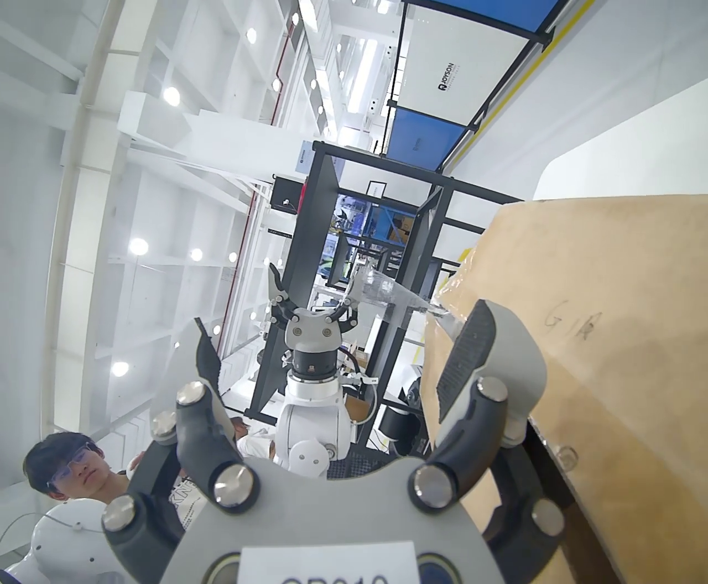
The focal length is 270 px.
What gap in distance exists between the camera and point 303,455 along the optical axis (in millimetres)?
321

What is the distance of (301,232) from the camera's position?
700 millimetres

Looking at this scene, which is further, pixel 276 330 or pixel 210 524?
pixel 276 330

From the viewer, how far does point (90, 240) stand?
3219mm

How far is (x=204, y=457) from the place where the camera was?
0.210 ft

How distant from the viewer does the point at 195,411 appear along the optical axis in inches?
2.84

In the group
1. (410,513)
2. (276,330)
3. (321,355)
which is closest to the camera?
(410,513)

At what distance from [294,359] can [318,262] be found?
67.2 cm

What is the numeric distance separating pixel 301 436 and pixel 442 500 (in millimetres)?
320

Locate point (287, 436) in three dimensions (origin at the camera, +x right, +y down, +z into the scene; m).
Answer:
(-0.076, 0.187, 0.341)

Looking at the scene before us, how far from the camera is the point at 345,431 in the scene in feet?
1.128

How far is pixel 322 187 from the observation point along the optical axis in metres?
0.754

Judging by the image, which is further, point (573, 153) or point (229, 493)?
point (573, 153)

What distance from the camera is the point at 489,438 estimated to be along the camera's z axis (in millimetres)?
65

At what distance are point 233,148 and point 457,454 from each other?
4.377 metres

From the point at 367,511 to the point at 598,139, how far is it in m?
0.567

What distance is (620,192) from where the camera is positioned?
307 mm

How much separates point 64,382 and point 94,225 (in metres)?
2.093

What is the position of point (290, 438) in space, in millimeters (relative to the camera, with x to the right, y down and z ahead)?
(-72, 189, 337)

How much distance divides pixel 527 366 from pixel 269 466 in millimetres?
77

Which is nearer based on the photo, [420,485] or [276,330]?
[420,485]

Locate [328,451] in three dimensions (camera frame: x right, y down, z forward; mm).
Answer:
(-23, 198, 325)

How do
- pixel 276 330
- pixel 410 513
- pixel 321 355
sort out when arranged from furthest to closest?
pixel 276 330 > pixel 321 355 > pixel 410 513
